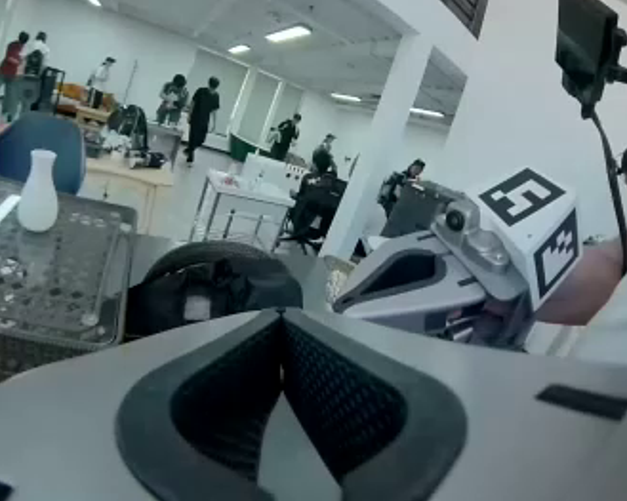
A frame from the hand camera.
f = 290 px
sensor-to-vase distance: 0.5 m
